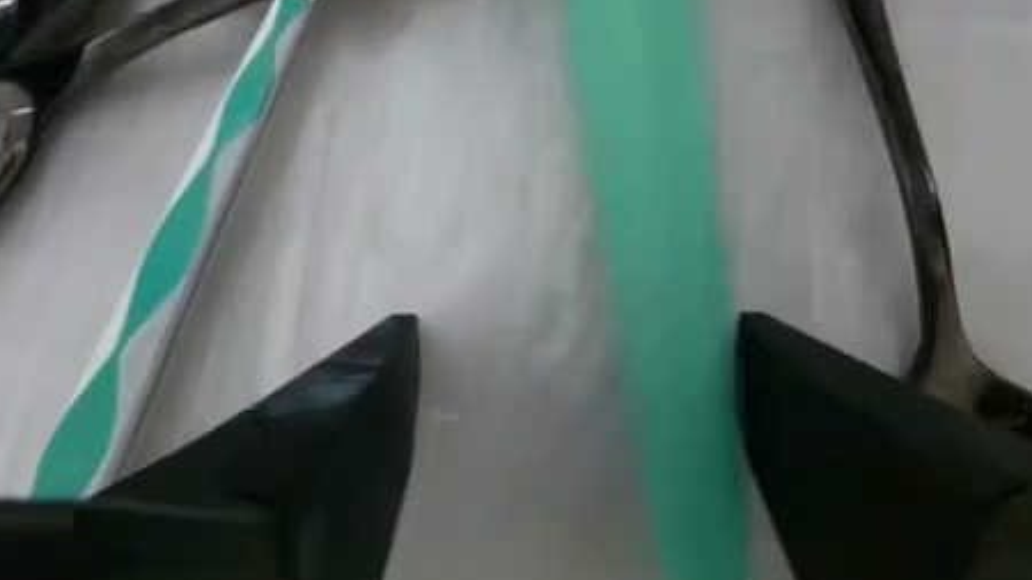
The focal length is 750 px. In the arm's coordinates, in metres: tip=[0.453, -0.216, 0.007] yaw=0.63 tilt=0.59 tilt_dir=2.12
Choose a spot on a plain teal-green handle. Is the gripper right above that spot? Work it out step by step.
Plain teal-green handle: at (645, 221)
Going straight down, the gripper lands at: (570, 356)
Offset right in the picture ≈ 0.010 m
Offset up in the picture ≈ 0.019 m
Picture right, in the arm's axes = (cos(yaw), sin(yaw)) = (cos(0.63), sin(0.63)) = (0.808, 0.589)
Picture up, in the arm's axes = (-sin(yaw), cos(yaw)) = (-0.589, 0.808)
Move = offset right * picture right + offset up * picture up = 0.010 * (0.808, 0.589) + 0.019 * (-0.589, 0.808) = (-0.003, 0.021) m
Goal = tip + move = (0.453, -0.216) + (-0.003, 0.021) = (0.450, -0.195) m
Distance to move = sqrt((-0.003)^2 + 0.021^2) = 0.021 m
Lined up (within 0.02 m)? 0.021 >= 0.02, so no
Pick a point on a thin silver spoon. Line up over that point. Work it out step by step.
Thin silver spoon: at (900, 173)
Going straight down, the gripper lands at: (570, 356)
Offset right in the picture ≈ 0.051 m
Offset up in the picture ≈ 0.027 m
Picture right, in the arm's axes = (cos(yaw), sin(yaw)) = (cos(0.63), sin(0.63)) = (0.808, 0.589)
Picture up, in the arm's axes = (-sin(yaw), cos(yaw)) = (-0.589, 0.808)
Move = offset right * picture right + offset up * picture up = 0.051 * (0.808, 0.589) + 0.027 * (-0.589, 0.808) = (0.025, 0.052) m
Goal = tip + move = (0.453, -0.216) + (0.025, 0.052) = (0.478, -0.164) m
Distance to move = sqrt(0.025^2 + 0.052^2) = 0.058 m
Lined up to begin with (within 0.02 m)? 0.058 >= 0.02, so no
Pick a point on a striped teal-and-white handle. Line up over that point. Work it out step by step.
Striped teal-and-white handle: at (186, 244)
Going straight down, the gripper lands at: (570, 356)
Offset right in the picture ≈ -0.055 m
Offset up in the picture ≈ 0.016 m
Picture right, in the arm's axes = (cos(yaw), sin(yaw)) = (cos(0.63), sin(0.63)) = (0.808, 0.589)
Picture up, in the arm's axes = (-sin(yaw), cos(yaw)) = (-0.589, 0.808)
Move = offset right * picture right + offset up * picture up = -0.055 * (0.808, 0.589) + 0.016 * (-0.589, 0.808) = (-0.054, -0.019) m
Goal = tip + move = (0.453, -0.216) + (-0.054, -0.019) = (0.399, -0.235) m
Distance to move = sqrt((-0.054)^2 + (-0.019)^2) = 0.057 m
Lined up to begin with (within 0.02 m)? 0.057 >= 0.02, so no
